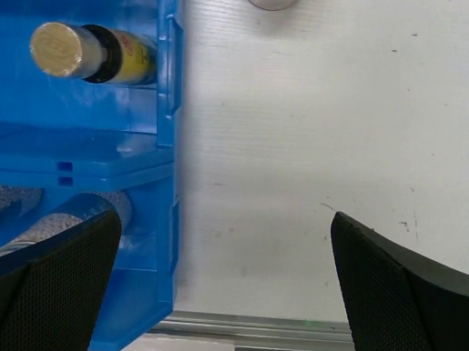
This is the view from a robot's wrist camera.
Current distance from fingertips to the blue bin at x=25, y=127 (centimetres)? Just the number.

28.2

